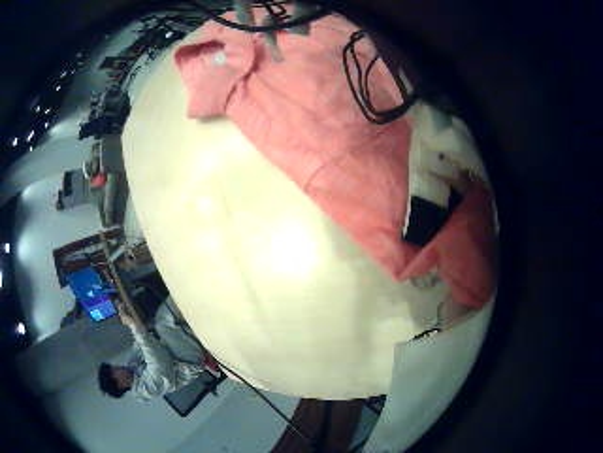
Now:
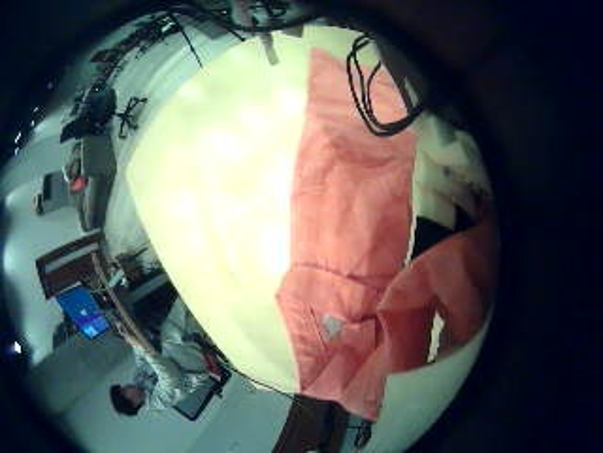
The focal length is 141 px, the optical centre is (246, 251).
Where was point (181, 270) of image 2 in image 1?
[141, 198]
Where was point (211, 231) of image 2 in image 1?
[156, 139]
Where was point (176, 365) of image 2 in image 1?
[167, 350]
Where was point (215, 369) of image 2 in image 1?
[212, 363]
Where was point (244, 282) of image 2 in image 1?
[173, 175]
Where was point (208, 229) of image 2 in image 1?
[154, 139]
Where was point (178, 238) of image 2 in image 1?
[140, 165]
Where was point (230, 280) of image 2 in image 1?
[165, 181]
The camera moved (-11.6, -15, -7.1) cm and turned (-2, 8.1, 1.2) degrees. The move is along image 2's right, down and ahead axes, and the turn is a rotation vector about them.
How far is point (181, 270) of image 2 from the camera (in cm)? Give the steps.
Match in image 1: (141, 198)
Lens distortion: too large to triangulate
Depth ≈ 27.0 cm
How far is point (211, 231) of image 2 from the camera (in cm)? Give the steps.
Match in image 1: (156, 139)
Lens distortion: too large to triangulate
Depth ≈ 20.3 cm
